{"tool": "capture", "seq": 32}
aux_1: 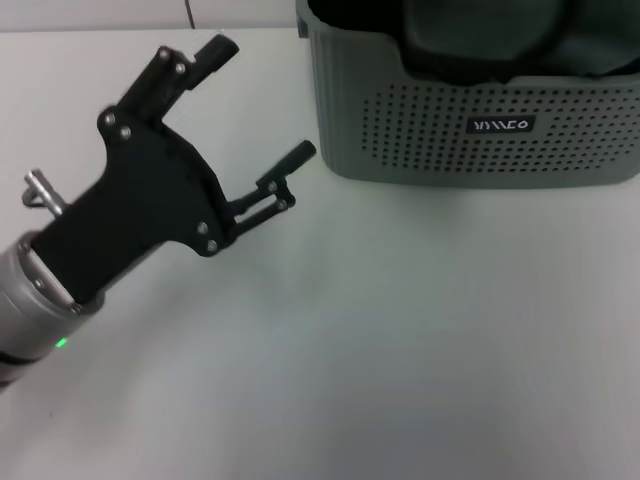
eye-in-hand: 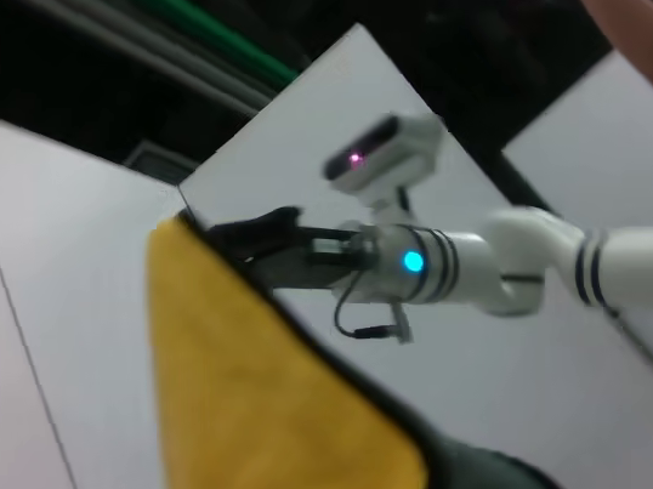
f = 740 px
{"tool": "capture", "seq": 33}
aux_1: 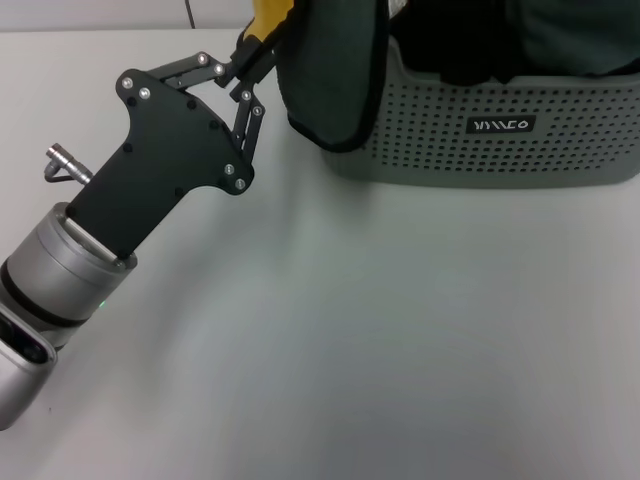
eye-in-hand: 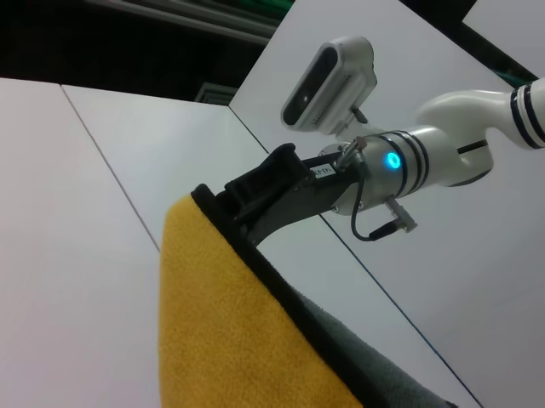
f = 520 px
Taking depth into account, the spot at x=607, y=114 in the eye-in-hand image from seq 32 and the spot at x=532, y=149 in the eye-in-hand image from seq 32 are 130mm apart.
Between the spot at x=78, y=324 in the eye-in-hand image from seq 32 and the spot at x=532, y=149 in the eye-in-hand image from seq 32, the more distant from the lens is the spot at x=532, y=149 in the eye-in-hand image from seq 32.
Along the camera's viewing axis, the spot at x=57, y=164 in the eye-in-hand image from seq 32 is 896mm out.
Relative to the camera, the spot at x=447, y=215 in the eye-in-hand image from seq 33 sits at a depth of 787mm.
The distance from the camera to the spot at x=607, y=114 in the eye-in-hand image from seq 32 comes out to 1261mm.
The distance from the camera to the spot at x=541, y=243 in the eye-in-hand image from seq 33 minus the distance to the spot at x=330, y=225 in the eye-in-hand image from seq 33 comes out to -171mm.
